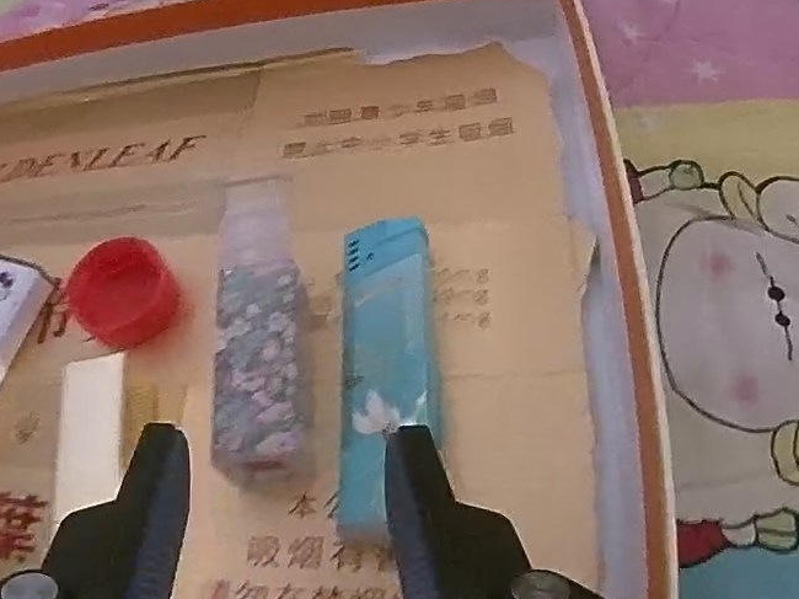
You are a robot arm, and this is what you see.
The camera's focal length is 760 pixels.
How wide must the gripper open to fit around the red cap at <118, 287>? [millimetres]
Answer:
29mm
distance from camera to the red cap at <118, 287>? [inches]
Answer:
8.4in
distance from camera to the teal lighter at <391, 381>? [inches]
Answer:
6.7in
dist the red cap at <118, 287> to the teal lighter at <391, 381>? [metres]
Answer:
0.086m
